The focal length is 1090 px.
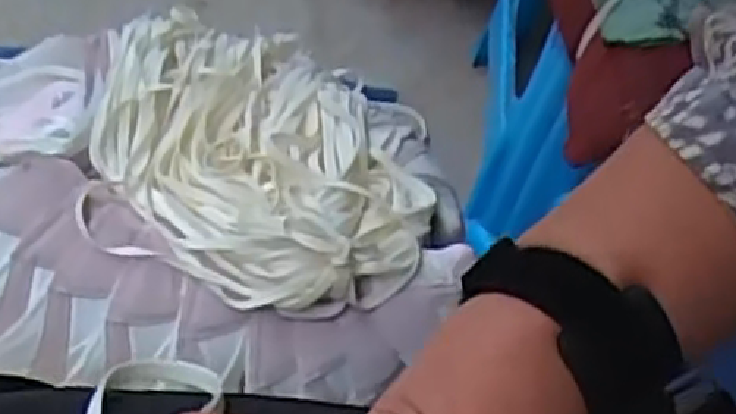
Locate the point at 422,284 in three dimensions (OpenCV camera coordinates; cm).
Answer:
(3.7, 5.1, 72.7)

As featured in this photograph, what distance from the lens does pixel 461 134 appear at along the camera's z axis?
117.6 cm

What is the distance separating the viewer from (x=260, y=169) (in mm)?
777

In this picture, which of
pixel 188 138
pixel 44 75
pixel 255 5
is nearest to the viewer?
pixel 188 138

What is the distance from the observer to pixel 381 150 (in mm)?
806

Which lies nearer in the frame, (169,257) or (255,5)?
(169,257)

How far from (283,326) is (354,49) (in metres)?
0.495

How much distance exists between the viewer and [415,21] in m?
1.151

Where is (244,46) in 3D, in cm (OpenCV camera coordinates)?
(-10.0, -13.0, 87.7)

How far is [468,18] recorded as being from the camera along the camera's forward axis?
1.159 meters

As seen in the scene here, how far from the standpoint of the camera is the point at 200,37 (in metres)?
0.894

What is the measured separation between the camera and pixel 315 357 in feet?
2.353

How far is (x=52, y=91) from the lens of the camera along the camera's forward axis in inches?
37.21

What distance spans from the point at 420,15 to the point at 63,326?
59.1cm

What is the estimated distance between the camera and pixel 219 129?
0.836 metres

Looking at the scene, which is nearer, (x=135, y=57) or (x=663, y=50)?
(x=663, y=50)

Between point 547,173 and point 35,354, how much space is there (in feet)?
1.336

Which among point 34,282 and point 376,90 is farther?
point 376,90

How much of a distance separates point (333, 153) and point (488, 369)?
19.60 inches

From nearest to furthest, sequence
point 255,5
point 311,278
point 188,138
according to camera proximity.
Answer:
point 311,278
point 188,138
point 255,5

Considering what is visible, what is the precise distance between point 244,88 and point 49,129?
0.162m

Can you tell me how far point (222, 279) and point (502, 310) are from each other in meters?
0.407

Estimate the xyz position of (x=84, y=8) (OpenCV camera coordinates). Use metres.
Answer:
(-0.325, -0.227, 1.242)
